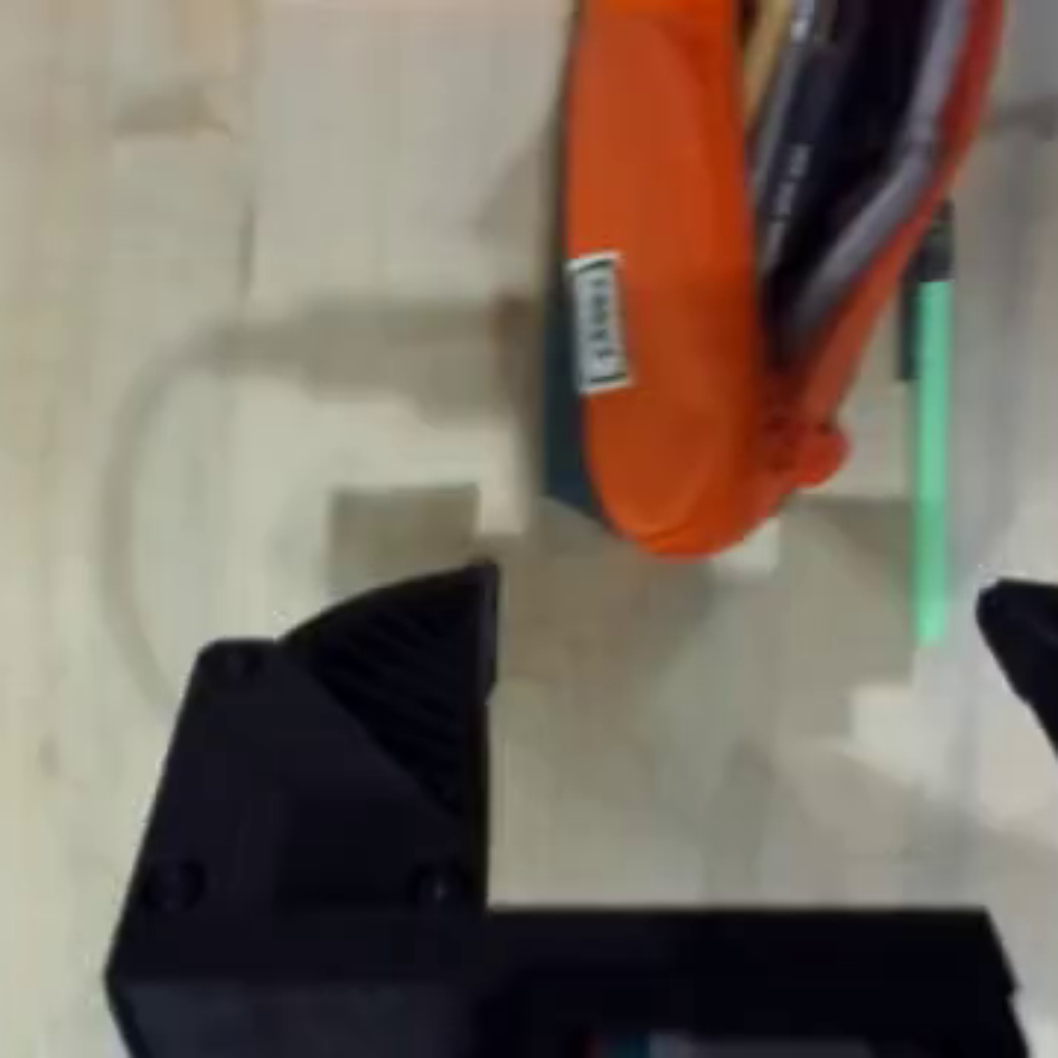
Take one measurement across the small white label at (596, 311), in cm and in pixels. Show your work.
True size ≈ 3.7 cm
Edge pixels: (591, 257), (605, 389)
Size in the image = √((605 - 591)² + (389 - 257)²) = 133 px
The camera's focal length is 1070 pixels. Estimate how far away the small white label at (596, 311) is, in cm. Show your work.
Depth = focal length · true size / size in the image = 1070 · 3.7 / 133 = 29.8 cm
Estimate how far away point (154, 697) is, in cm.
35.0
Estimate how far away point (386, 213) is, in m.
0.340
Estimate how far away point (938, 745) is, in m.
0.349
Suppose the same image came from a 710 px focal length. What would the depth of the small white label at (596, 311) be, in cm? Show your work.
Depth = focal length · true size / size in the image = 710 · 3.7 / 133 = 19.8 cm
